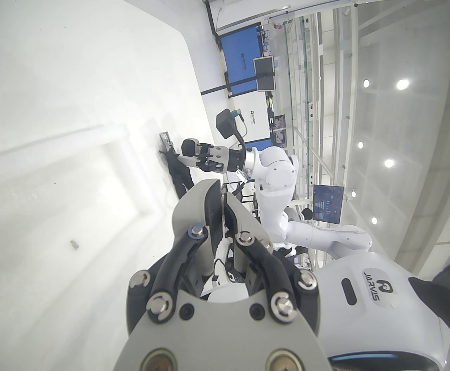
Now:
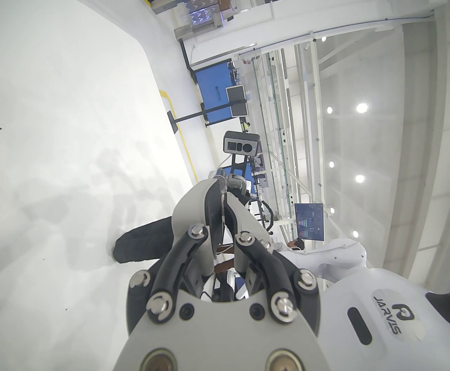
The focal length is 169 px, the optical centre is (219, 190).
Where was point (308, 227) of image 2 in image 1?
[325, 209]
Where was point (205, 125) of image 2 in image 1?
[228, 96]
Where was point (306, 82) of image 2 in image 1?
[342, 51]
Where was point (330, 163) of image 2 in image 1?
[359, 143]
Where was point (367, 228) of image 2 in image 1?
[387, 216]
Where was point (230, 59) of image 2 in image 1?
[259, 23]
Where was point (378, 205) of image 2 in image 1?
[403, 192]
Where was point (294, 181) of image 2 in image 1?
[317, 161]
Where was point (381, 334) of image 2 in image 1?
[364, 299]
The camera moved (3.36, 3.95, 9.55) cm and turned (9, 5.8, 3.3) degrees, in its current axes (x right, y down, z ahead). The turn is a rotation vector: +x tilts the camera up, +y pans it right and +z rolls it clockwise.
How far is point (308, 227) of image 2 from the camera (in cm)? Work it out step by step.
Same point in image 1: (325, 209)
Lens distortion: small
Without the rotation = (325, 209) rotated by (-9, -5.8, -3.3) degrees = (307, 229)
Parallax in y = 229 - 227 = 2 px, too small to triangulate
Depth by eye ~ 330.3 cm
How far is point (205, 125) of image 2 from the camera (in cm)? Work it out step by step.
Same point in image 1: (228, 96)
Lens distortion: small
Without the rotation = (228, 96) rotated by (-9, -5.8, -3.3) degrees = (206, 128)
Parallax in y = 128 - 125 = 3 px, too small to triangulate
Depth by eye ~ 414.0 cm
